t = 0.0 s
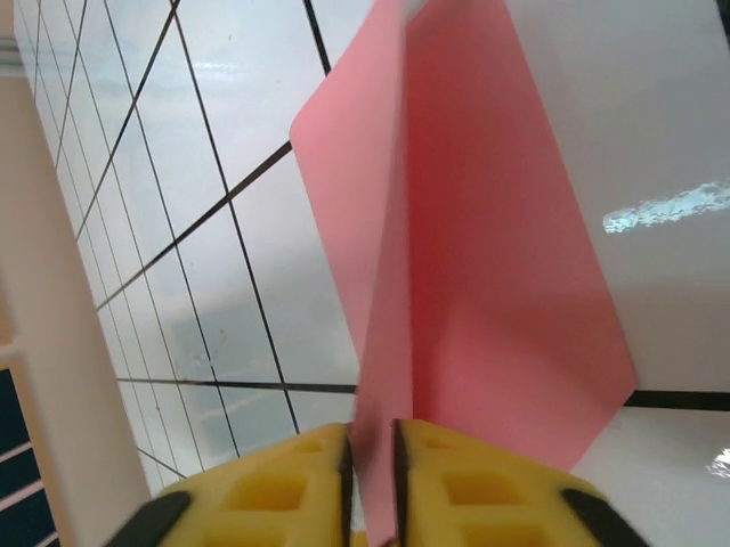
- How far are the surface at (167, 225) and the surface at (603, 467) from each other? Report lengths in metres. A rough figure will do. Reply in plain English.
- From the surface at (167, 225) to the surface at (603, 467) it is 0.29 metres.
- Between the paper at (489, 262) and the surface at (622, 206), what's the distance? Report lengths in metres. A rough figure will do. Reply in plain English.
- Between the paper at (489, 262) and the surface at (622, 206), the distance is 0.03 metres.
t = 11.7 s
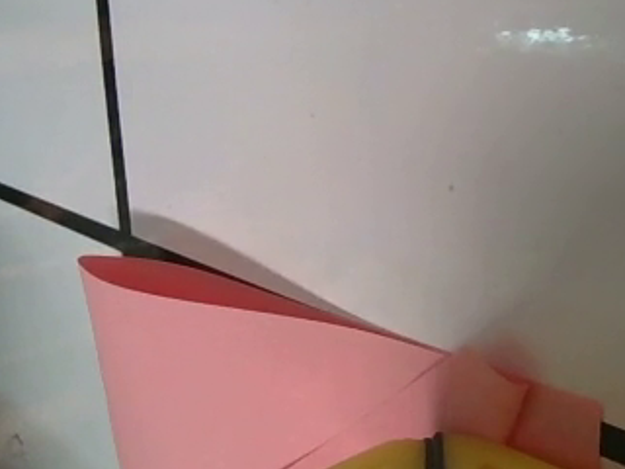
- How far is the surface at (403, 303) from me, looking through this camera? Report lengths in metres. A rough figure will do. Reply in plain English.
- The distance from the camera to the surface at (403, 303) is 0.09 metres.
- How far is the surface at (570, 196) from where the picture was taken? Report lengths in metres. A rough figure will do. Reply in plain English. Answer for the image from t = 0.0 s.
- The picture puts the surface at (570, 196) at a depth of 0.10 metres.
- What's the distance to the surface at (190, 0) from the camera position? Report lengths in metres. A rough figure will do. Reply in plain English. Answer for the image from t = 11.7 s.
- Measured from the camera, the surface at (190, 0) is 0.11 metres away.
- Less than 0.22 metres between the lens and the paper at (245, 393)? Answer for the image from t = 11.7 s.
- yes
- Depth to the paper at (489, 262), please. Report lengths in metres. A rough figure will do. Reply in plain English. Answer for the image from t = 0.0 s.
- Seen from the camera, the paper at (489, 262) lies at a depth of 0.12 metres.
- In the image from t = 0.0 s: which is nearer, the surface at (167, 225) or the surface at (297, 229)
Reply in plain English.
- Checking the surface at (167, 225) against the surface at (297, 229), the one with less depth is the surface at (297, 229).
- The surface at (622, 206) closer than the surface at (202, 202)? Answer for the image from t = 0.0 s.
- yes
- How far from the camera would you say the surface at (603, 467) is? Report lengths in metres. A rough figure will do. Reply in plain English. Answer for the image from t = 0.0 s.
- The surface at (603, 467) lies at roughly 0.11 metres from the camera.
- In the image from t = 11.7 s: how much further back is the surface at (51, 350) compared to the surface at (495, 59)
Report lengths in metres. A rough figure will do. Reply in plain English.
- With the surface at (495, 59) set to zero depth, the surface at (51, 350) sits at 0.10 metres.
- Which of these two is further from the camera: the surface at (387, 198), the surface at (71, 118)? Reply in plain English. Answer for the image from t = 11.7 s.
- Of the two, the surface at (387, 198) and the surface at (71, 118), the farther is the surface at (71, 118).
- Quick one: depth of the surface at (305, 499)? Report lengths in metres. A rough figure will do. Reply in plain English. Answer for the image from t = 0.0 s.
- The surface at (305, 499) lies at roughly 0.06 metres from the camera.
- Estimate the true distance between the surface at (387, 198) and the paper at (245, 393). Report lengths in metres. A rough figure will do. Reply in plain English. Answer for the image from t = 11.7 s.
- The Euclidean distance from the surface at (387, 198) to the paper at (245, 393) measures 0.04 metres.
